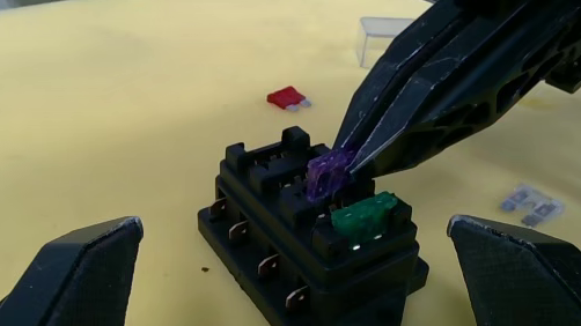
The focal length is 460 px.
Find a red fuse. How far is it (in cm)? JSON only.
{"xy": [286, 98], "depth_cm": 24.7}
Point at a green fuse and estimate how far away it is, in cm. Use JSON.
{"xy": [361, 222], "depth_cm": 11.9}
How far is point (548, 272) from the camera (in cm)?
7.1
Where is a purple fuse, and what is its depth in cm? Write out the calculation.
Pixel: (328, 173)
Endpoints: (331, 150), (331, 194)
Apparent size = 194 − 150 = 44 px
Actual size ≈ 1.2 cm
Depth = focal length × actual size ÷ apparent size = 460 × 1.2 ÷ 44 = 12.5 cm
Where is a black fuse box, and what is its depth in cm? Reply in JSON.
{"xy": [320, 288], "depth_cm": 12.0}
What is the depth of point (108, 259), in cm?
8.3
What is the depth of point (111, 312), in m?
0.084
